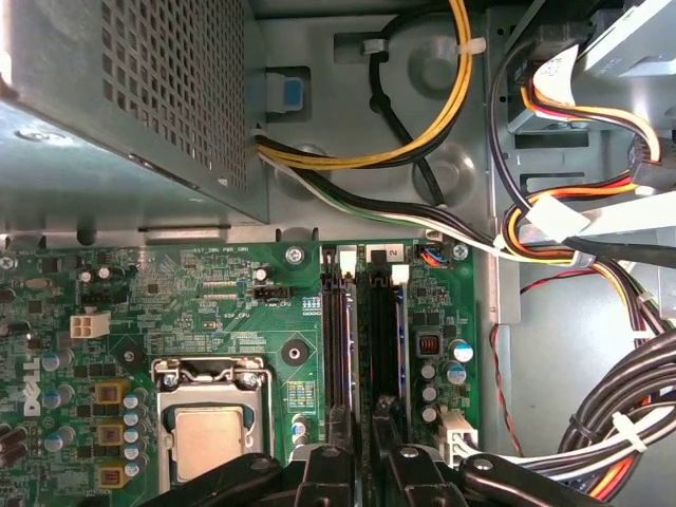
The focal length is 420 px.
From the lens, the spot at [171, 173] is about 91 mm away.
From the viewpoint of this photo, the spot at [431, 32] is 195 mm away.
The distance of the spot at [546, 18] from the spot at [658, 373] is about 126 mm.
